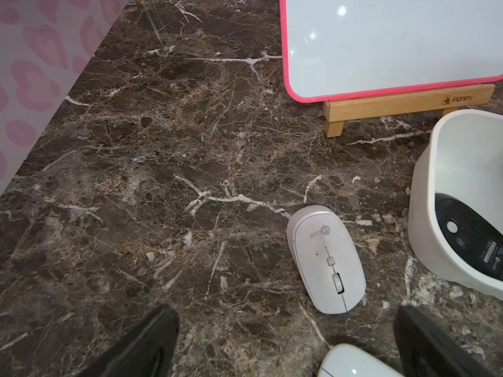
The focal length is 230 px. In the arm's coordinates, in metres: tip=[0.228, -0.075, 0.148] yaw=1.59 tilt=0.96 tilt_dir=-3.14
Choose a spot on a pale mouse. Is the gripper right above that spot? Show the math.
Pale mouse: at (325, 262)
Going straight down, the gripper lands at: (282, 317)
Gap right in the picture ≈ 0.038 m
Gap up in the picture ≈ 0.041 m
Picture right, in the arm's axes = (cos(yaw), sin(yaw)) = (cos(1.59), sin(1.59)) = (-0.019, 1.000)
Picture up, in the arm's axes = (-sin(yaw), cos(yaw)) = (-1.000, -0.019)
Move = gap right × picture right + gap up × picture up = 0.038 × (-0.019, 1.000) + 0.041 × (-1.000, -0.019) = (-0.042, 0.037) m
Target = tip + move = (0.228, -0.075) + (-0.042, 0.037) = (0.186, -0.038) m
Distance to move = √((-0.042)² + 0.037²) = 0.056 m
Lined up (within 0.02 m)? 0.056 ≥ 0.02, so no
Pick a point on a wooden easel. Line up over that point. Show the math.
Wooden easel: at (406, 104)
Going straight down, the gripper lands at: (282, 317)
Gap right in the picture ≈ 0.134 m
Gap up in the picture ≈ 0.192 m
Picture right, in the arm's axes = (cos(yaw), sin(yaw)) = (cos(1.59), sin(1.59)) = (-0.019, 1.000)
Picture up, in the arm's axes = (-sin(yaw), cos(yaw)) = (-1.000, -0.019)
Move = gap right × picture right + gap up × picture up = 0.134 × (-0.019, 1.000) + 0.192 × (-1.000, -0.019) = (-0.195, 0.130) m
Target = tip + move = (0.228, -0.075) + (-0.195, 0.130) = (0.033, 0.055) m
Distance to move = √((-0.195)² + 0.130²) = 0.234 m
Lined up already (within 0.02 m)? 0.234 ≥ 0.02, so no
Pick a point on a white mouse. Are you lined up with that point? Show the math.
White mouse: at (356, 373)
Going straight down, the gripper lands at: (282, 317)
Gap right in the picture ≈ 0.059 m
Gap up in the picture ≈ -0.037 m
Picture right, in the arm's axes = (cos(yaw), sin(yaw)) = (cos(1.59), sin(1.59)) = (-0.019, 1.000)
Picture up, in the arm's axes = (-sin(yaw), cos(yaw)) = (-1.000, -0.019)
Move = gap right × picture right + gap up × picture up = 0.059 × (-0.019, 1.000) + (-0.037) × (-1.000, -0.019) = (0.036, 0.060) m
Target = tip + move = (0.228, -0.075) + (0.036, 0.060) = (0.264, -0.015) m
Distance to move = √(0.036² + 0.060²) = 0.070 m
Lined up (within 0.02 m)? 0.070 ≥ 0.02, so no
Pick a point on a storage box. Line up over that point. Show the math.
Storage box: at (424, 201)
Going straight down, the gripper lands at: (282, 317)
Gap right in the picture ≈ 0.123 m
Gap up in the picture ≈ 0.084 m
Picture right, in the arm's axes = (cos(yaw), sin(yaw)) = (cos(1.59), sin(1.59)) = (-0.019, 1.000)
Picture up, in the arm's axes = (-sin(yaw), cos(yaw)) = (-1.000, -0.019)
Move = gap right × picture right + gap up × picture up = 0.123 × (-0.019, 1.000) + 0.084 × (-1.000, -0.019) = (-0.086, 0.121) m
Target = tip + move = (0.228, -0.075) + (-0.086, 0.121) = (0.142, 0.046) m
Distance to move = √((-0.086)² + 0.121²) = 0.148 m
Lined up already (within 0.02 m)? 0.148 ≥ 0.02, so no
